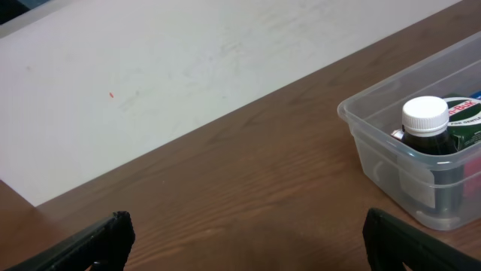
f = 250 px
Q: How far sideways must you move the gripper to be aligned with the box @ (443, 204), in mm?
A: 171 mm to the right, approximately.
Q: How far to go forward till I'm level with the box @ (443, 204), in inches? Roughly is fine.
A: Close to 3 in.
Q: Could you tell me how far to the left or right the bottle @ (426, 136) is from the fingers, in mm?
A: 150 mm to the right, more or less.
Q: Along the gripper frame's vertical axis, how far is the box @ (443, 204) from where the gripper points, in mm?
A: You'd move 69 mm down.
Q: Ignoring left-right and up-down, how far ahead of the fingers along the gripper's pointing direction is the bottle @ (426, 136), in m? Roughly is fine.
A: The bottle @ (426, 136): 0.11 m.
